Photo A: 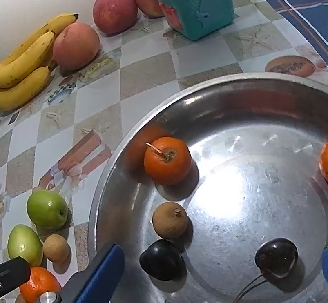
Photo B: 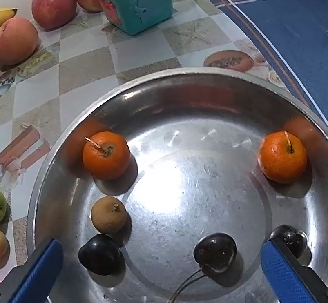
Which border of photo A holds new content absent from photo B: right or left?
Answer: left
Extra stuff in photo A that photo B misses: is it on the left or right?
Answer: left
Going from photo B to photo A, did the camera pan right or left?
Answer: left
